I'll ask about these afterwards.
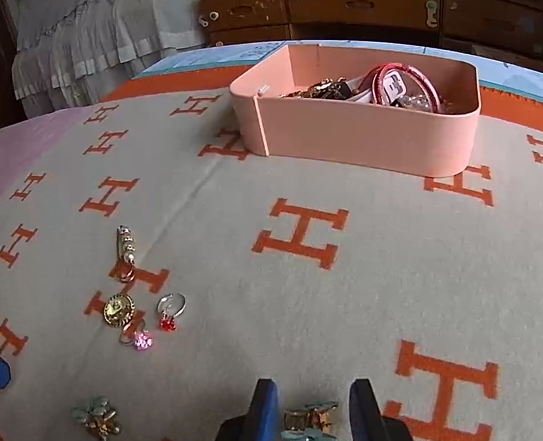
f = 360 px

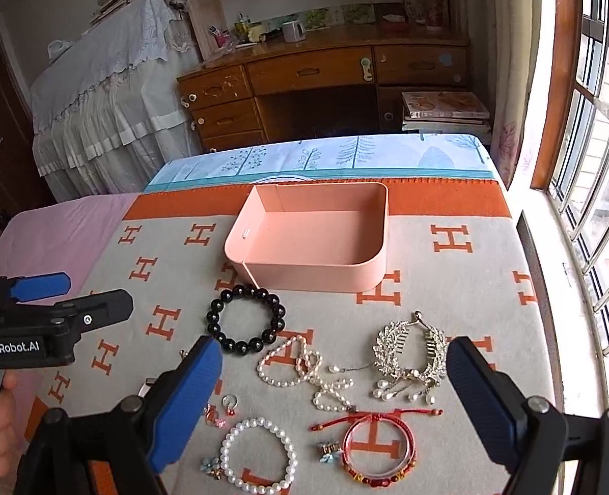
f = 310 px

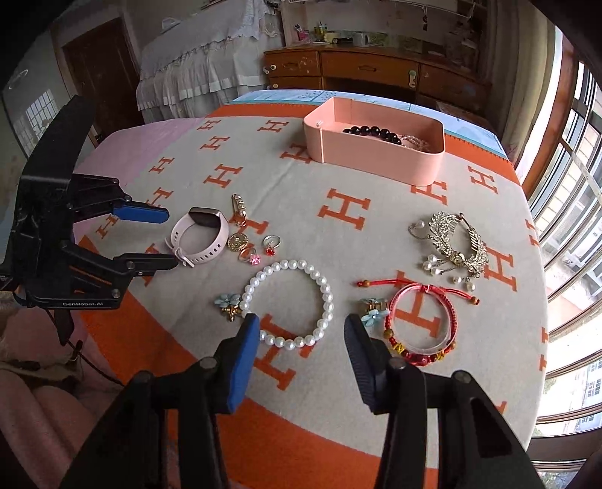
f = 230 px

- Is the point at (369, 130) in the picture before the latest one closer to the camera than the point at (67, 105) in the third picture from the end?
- yes
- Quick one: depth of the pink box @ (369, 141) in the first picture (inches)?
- 8.5 inches
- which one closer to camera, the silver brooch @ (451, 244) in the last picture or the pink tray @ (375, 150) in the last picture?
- the silver brooch
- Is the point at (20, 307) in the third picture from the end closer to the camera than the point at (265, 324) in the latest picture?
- no
